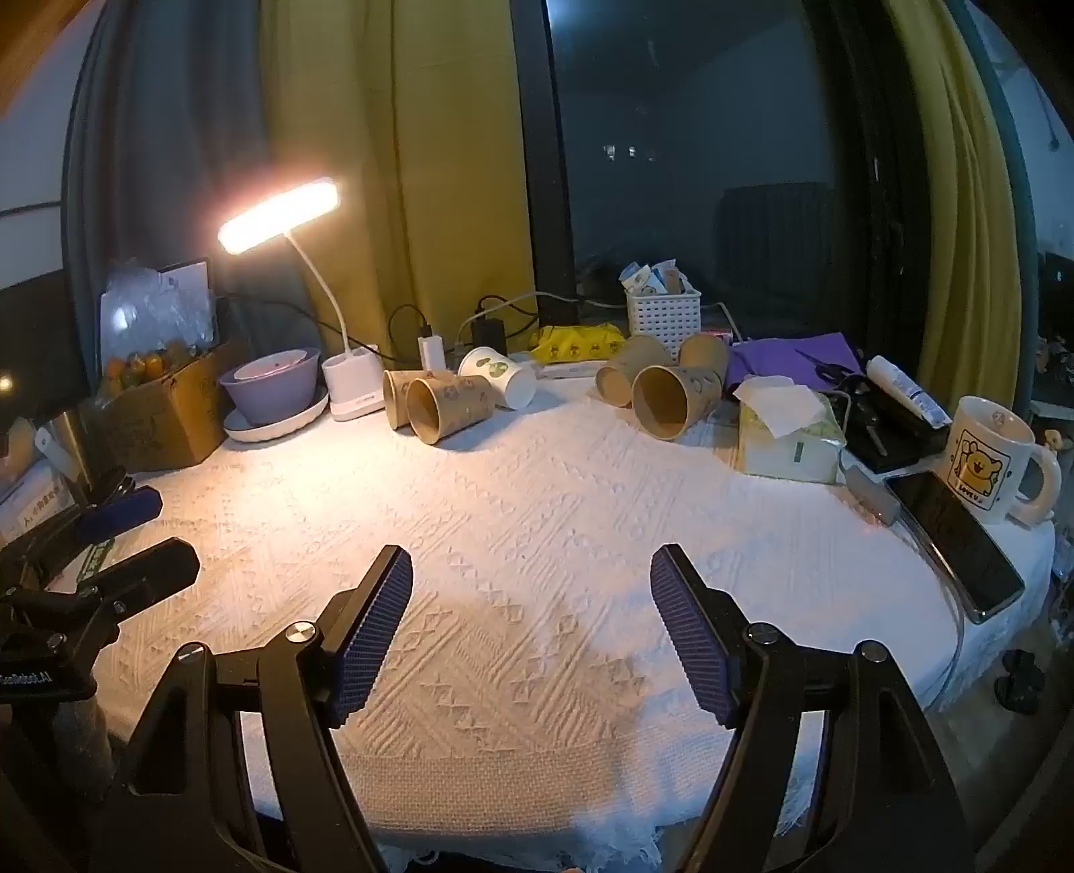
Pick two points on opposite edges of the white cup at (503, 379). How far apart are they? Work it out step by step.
True size ≈ 10.2 cm
Opposite edges: (462, 360), (534, 395)
Size in pixels = √((534 - 462)² + (395 - 360)²) = 80 px
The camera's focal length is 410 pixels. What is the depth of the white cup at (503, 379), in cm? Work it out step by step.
Depth = focal length × true size / size in pixels = 410 × 10.2 / 80 = 52.3 cm
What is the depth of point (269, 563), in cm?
28.0
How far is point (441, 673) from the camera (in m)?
0.20
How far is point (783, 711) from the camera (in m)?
0.05
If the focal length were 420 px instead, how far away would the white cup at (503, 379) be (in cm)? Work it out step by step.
Depth = focal length × true size / size in pixels = 420 × 10.2 / 80 = 53.5 cm
